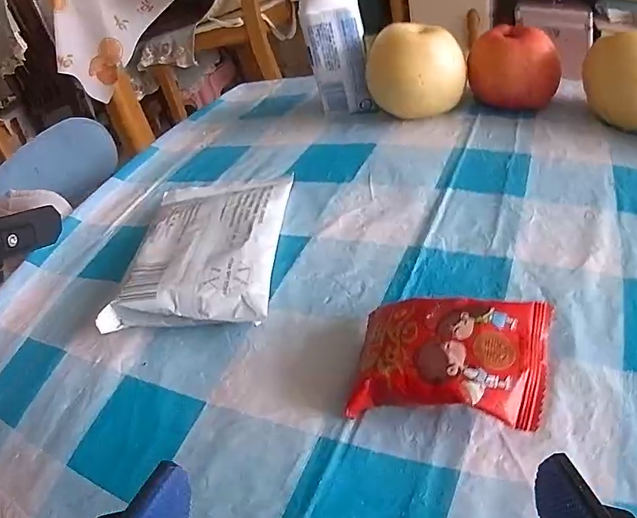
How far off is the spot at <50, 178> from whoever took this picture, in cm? Roughly 65.7 cm.
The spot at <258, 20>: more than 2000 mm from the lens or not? no
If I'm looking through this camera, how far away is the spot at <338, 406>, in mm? Looks like 177 mm.
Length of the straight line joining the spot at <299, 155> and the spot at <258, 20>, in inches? Around 43.8 in, point to point.
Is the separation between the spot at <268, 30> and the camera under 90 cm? no
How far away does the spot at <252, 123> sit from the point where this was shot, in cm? 43.2 cm or so.
